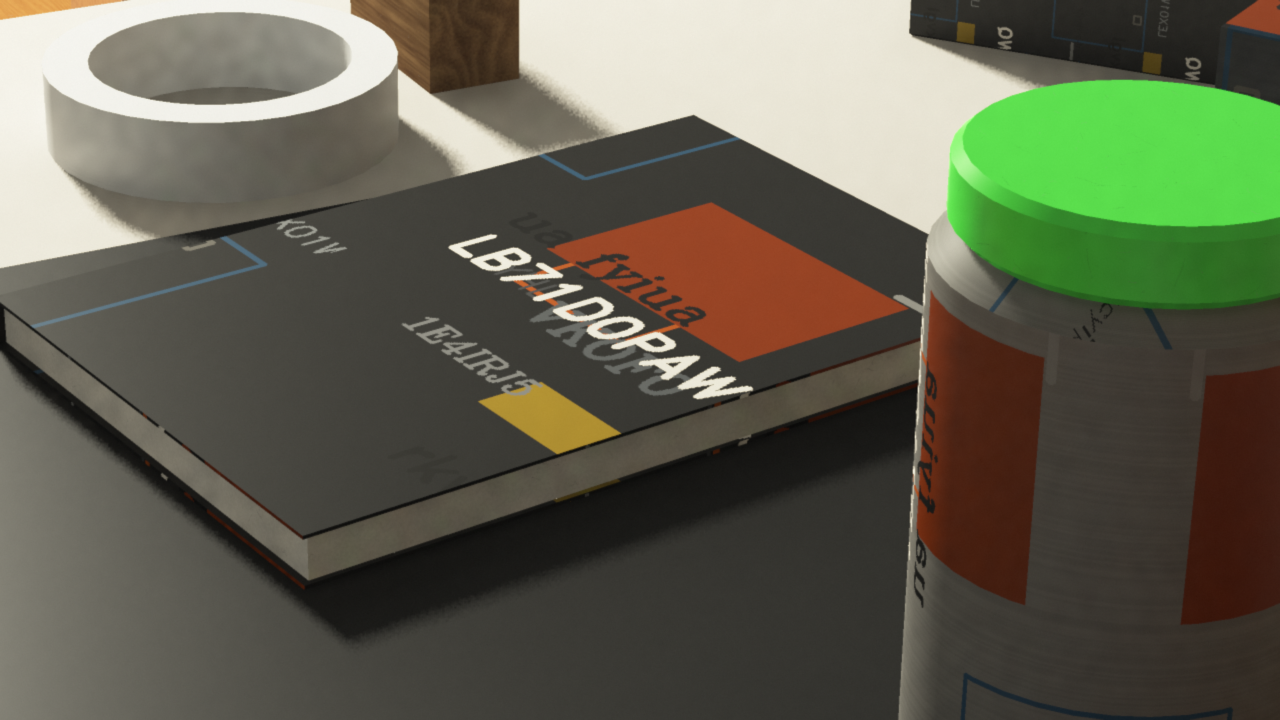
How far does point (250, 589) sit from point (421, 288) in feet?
0.436

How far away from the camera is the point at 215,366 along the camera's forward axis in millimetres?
779

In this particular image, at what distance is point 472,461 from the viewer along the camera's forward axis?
73.7cm

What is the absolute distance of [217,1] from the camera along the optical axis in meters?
0.983

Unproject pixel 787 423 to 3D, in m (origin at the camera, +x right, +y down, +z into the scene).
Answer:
(0.035, 0.015, 0.784)

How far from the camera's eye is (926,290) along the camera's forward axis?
572 millimetres

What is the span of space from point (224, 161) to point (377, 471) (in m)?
0.195

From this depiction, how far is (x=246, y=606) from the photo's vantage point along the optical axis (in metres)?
0.704

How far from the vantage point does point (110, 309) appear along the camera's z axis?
80.6 cm

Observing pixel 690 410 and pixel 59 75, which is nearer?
pixel 690 410

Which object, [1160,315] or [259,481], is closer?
[1160,315]

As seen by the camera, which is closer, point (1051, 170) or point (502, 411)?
point (1051, 170)

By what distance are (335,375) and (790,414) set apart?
0.359 ft

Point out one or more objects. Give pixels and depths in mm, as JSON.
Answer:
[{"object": "book", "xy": [485, 341], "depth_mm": 793}]

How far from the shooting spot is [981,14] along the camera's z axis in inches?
40.23

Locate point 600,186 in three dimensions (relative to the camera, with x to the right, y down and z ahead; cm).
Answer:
(-1.1, -4.7, 88.2)

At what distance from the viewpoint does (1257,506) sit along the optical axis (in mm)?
554

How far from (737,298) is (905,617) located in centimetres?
22.4
